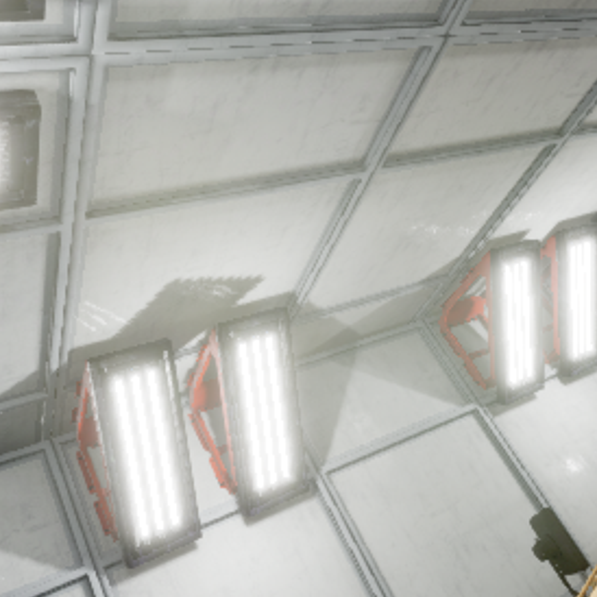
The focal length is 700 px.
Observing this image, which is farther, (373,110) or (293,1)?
(373,110)

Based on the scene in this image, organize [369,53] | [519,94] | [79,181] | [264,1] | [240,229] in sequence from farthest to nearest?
[519,94] → [240,229] → [369,53] → [79,181] → [264,1]

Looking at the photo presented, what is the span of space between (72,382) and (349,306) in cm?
253

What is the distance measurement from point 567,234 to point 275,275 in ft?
11.9

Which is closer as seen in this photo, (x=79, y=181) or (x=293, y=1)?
(x=293, y=1)

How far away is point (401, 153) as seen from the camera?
471 centimetres

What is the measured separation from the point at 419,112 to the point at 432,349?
3.58 metres

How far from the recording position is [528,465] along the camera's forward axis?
698 cm

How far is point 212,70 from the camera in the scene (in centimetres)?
326

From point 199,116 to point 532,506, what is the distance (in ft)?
16.8

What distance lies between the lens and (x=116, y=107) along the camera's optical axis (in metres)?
3.16

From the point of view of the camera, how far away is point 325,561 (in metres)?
5.76

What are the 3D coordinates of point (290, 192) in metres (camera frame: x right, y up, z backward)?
(-0.06, 0.68, -4.44)

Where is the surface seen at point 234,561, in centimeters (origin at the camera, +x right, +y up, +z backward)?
(-52, -205, -552)

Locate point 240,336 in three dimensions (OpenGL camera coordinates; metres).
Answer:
(-0.45, -0.29, -5.36)

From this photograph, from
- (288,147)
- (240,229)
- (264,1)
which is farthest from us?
(240,229)

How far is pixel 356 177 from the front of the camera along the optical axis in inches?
180

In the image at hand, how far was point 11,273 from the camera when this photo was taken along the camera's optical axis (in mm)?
3756

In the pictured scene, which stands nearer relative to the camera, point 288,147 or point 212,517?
point 288,147

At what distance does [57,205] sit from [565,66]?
351 centimetres

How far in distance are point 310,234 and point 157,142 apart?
5.74 feet

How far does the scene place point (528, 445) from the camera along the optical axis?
281 inches

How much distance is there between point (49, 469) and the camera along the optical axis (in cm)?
547
